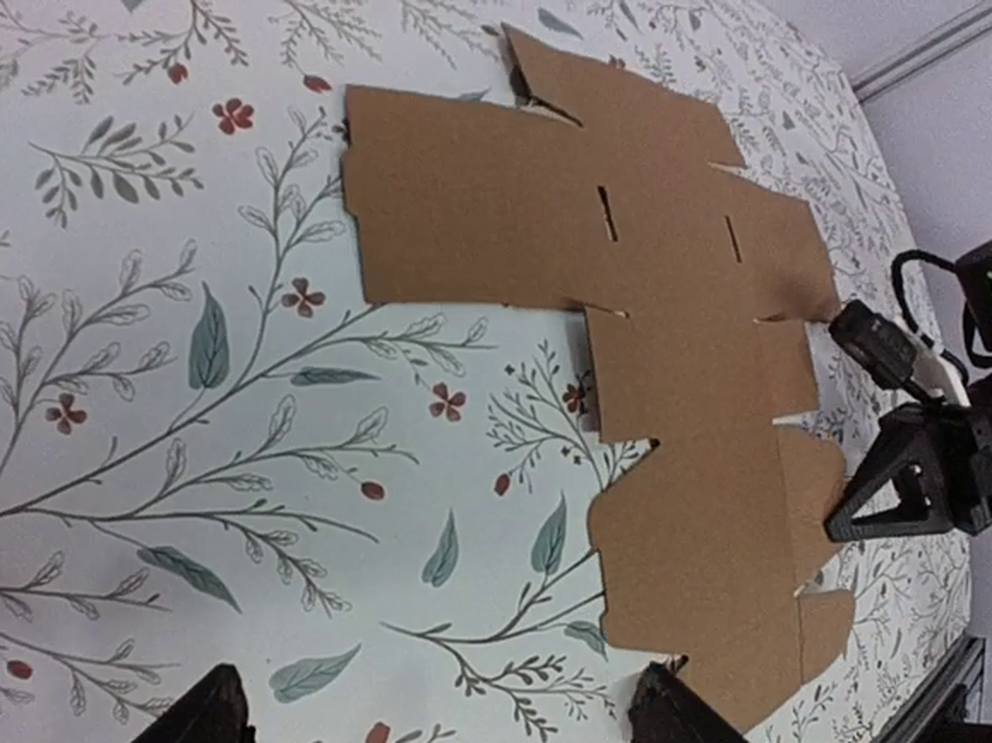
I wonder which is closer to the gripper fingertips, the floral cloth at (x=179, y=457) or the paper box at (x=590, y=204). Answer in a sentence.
Among the floral cloth and the paper box, the end effector's fingertips are closer to the floral cloth.
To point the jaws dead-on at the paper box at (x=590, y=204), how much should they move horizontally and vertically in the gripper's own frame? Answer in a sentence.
To line the gripper up with the paper box at (x=590, y=204) in its own frame, it should move 7.1 cm right and 6.2 cm up.
